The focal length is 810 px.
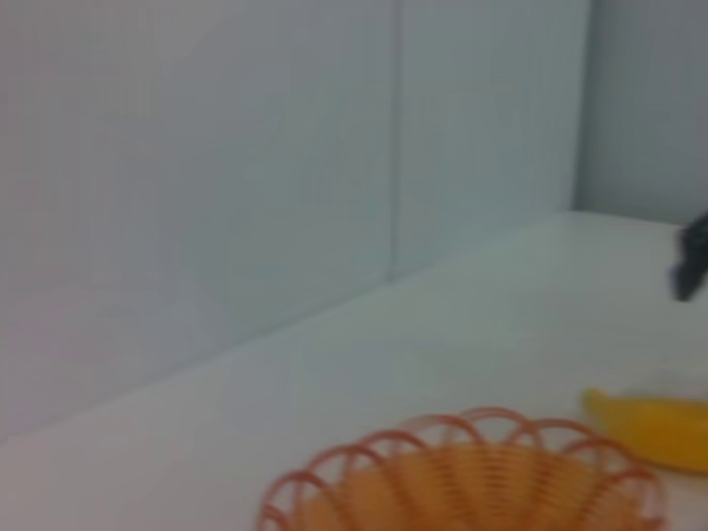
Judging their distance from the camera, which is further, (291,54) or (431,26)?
(431,26)

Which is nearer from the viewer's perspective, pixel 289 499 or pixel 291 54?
pixel 289 499

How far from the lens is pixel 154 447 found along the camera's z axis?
18.32 inches

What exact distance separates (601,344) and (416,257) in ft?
0.682

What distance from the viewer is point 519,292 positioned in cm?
71.5

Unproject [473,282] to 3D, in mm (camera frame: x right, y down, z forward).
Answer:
(108, 16, 739)

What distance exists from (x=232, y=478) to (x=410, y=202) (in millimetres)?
359

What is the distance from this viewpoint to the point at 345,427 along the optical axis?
0.487m

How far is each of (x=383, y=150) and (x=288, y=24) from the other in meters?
0.156

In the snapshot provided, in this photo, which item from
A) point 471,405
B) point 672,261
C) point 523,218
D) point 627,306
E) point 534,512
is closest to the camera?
point 534,512

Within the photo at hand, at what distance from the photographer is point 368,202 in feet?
2.237

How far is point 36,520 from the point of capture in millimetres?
400

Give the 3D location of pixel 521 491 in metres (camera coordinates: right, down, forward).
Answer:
(0.078, 0.106, 0.388)

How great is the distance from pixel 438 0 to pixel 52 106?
0.373 metres

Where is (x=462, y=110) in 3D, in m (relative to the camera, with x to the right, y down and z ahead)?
(0.102, -0.146, 0.765)

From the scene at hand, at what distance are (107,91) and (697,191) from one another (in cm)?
70.2

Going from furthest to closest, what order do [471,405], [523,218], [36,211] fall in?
[523,218] > [471,405] > [36,211]

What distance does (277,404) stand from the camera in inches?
20.22

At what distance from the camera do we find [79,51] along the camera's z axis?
0.444 m

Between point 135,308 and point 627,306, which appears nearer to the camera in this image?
point 135,308

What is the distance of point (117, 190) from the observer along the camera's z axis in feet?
1.588

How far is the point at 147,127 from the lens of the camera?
1.608 feet

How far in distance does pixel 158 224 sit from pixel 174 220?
13mm
